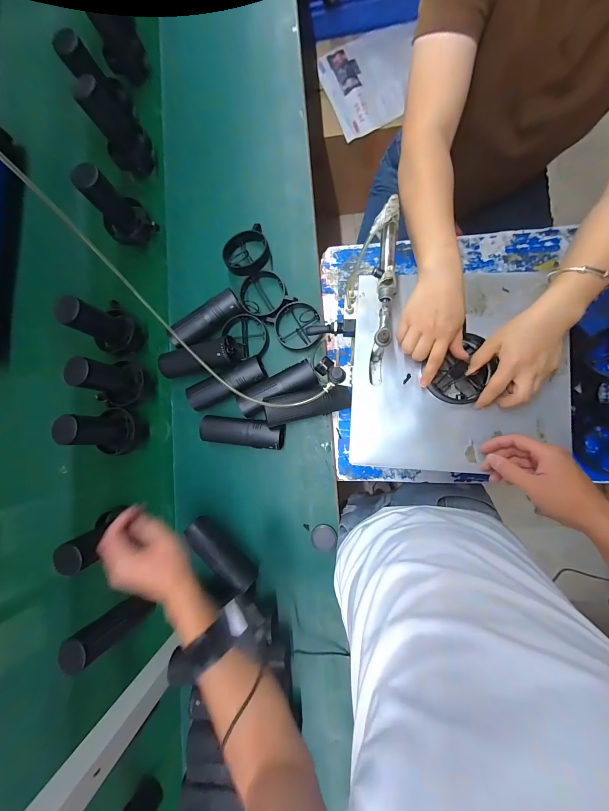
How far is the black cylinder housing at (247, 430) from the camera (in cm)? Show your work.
Edges: (199, 427), (284, 437)
Actual size ≈ 17.1 cm
Size in pixels = √((284 - 199)² + (437 - 427)²) = 86 px
Focal length ≈ 290 px
Depth = focal length · actual size / size in pixels = 290 · 17.1 / 86 = 57.7 cm
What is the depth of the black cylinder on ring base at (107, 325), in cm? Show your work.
Edges: (62, 296), (142, 348)
Actual size ≈ 19.3 cm
Size in pixels = √((142 - 62)² + (348 - 296)²) = 95 px
Depth = focal length · actual size / size in pixels = 290 · 19.3 / 95 = 58.9 cm
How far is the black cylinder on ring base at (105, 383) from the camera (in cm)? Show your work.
Edges: (63, 376), (146, 386)
Actual size ≈ 16.3 cm
Size in pixels = √((146 - 63)² + (386 - 376)²) = 84 px
Depth = focal length · actual size / size in pixels = 290 · 16.3 / 84 = 56.3 cm
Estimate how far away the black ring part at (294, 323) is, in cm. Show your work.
Edges: (297, 301), (297, 351)
Actual size ≈ 10.4 cm
Size in pixels = 351 - 301 = 50 px
Depth = focal length · actual size / size in pixels = 290 · 10.4 / 50 = 60.3 cm
